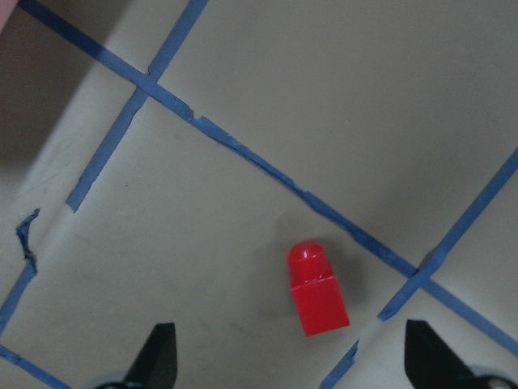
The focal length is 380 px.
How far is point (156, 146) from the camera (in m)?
0.259
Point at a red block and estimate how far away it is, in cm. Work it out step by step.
Location: (316, 289)
Edges: (300, 243), (327, 330)
Apparent size = sqrt((327 - 300)^2 + (330 - 243)^2) = 91 px
Actual size: about 6.0 cm
Depth = focal length * actual size / apparent size = 380 * 6.0 / 91 = 25.1 cm
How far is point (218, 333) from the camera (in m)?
0.287
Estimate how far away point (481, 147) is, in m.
0.254
